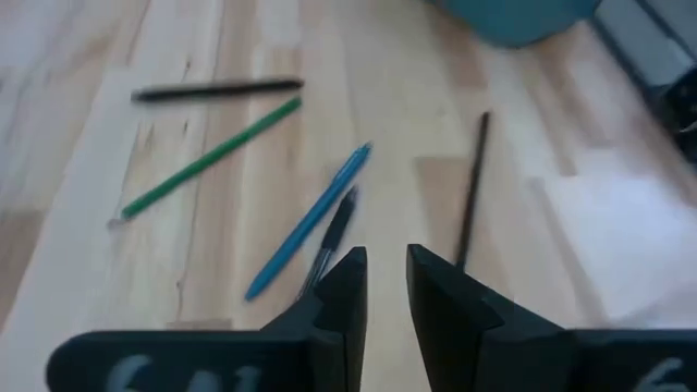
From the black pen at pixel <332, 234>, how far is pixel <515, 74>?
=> 9.9 inches.
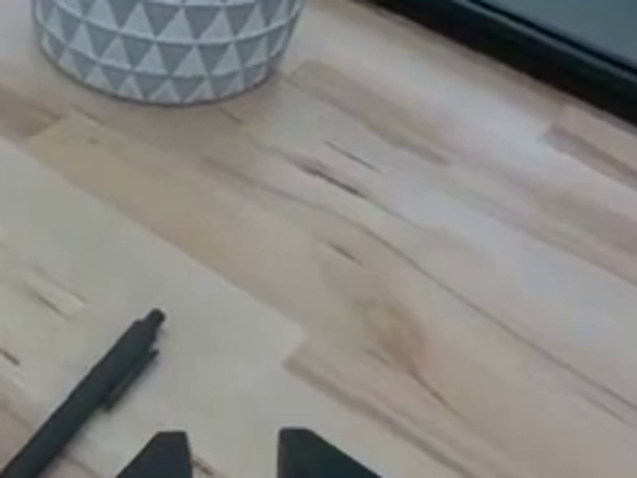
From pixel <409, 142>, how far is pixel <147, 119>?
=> 4.9 inches.
